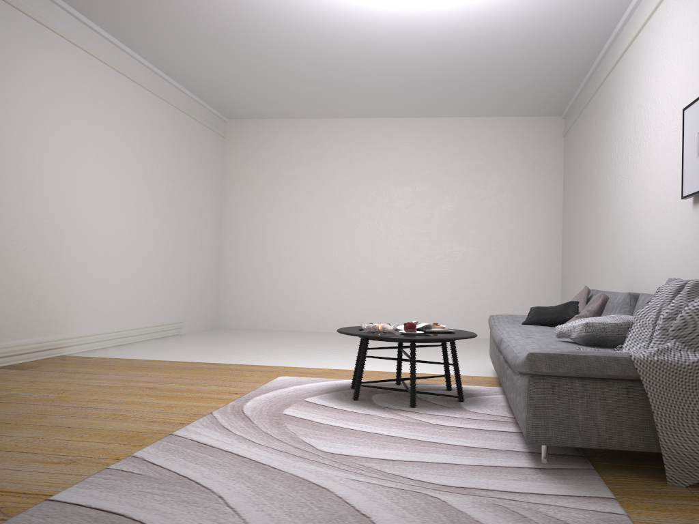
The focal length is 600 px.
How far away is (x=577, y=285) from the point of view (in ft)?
24.2

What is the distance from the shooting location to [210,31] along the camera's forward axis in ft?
19.7

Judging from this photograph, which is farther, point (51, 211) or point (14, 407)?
point (51, 211)

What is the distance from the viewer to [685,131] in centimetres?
378

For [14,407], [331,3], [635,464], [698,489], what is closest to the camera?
[698,489]

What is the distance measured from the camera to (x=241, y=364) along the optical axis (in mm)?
5468

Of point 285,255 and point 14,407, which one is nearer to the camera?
point 14,407

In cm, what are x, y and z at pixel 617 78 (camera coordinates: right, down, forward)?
(231, -175, 574)

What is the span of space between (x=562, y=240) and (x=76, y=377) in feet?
21.2

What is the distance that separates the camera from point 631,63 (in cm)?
528

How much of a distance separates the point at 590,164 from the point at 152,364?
5.07 m

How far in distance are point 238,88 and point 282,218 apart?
2130 mm

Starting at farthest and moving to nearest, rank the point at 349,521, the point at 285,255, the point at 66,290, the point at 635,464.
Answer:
the point at 285,255, the point at 66,290, the point at 635,464, the point at 349,521

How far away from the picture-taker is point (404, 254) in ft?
29.2

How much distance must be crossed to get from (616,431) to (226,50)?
220 inches

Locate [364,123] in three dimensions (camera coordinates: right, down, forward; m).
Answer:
(-0.13, -2.09, 9.05)

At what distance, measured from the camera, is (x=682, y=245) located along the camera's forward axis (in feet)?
13.0

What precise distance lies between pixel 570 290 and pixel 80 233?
5797 mm

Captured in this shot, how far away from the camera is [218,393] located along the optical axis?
4.01 m

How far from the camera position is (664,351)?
8.19ft

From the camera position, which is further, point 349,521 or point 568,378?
point 568,378

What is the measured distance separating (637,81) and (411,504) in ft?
14.2

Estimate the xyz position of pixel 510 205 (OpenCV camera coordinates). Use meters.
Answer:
(1.97, -0.83, 8.71)
